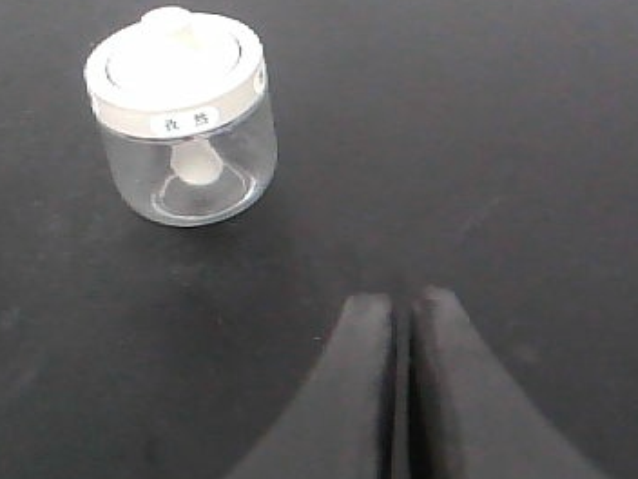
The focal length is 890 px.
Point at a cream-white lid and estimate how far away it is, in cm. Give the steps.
Position in the image: (176, 73)
Opposite edges: (86, 73), (265, 73)
Span in the image = 265 − 86 = 179 px
Physical span ≈ 8.0 cm
Distance from the camera = focal length × physical span ÷ span in the image = 890 × 8.0 ÷ 179 = 39.8 cm
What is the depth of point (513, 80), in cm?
53.6
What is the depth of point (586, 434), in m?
0.348
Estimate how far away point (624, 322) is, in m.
0.390
